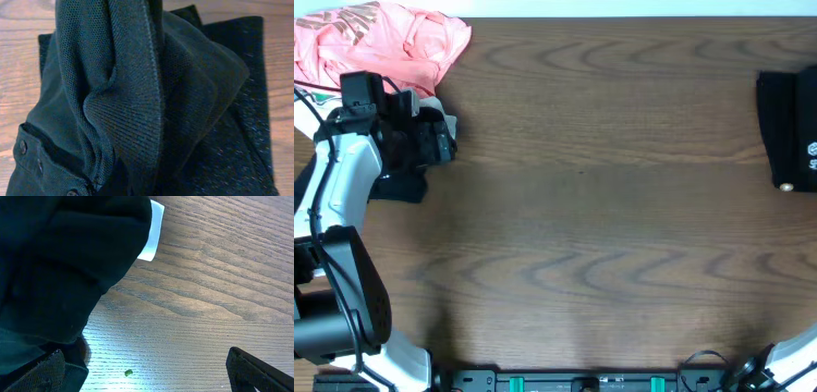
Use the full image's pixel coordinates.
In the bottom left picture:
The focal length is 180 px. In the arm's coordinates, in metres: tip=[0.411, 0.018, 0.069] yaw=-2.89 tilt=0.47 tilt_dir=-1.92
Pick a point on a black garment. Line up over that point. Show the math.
Black garment: pixel (48, 272)
Going straight down, the gripper lands at: (118, 323)
Offset right in the picture ≈ -0.053 m
Offset up in the picture ≈ 0.046 m
Picture right, in the arm's axes = (cos(yaw), sin(yaw)) = (cos(-2.89), sin(-2.89)) = (-0.969, -0.249)
Picture up, in the arm's axes = (-sin(yaw), cos(yaw)) = (0.249, -0.969)
Move = offset right × picture right + offset up × picture up = -0.053 × (-0.969, -0.249) + 0.046 × (0.249, -0.969) = (0.063, -0.031) m
Goal = tip + move = (0.411, 0.018) + (0.063, -0.031) = (0.474, -0.013) m
Distance to move = √(0.063² + (-0.031)²) = 0.070 m
Lined up before moving (within 0.02 m)? 0.070 ≥ 0.02, so no
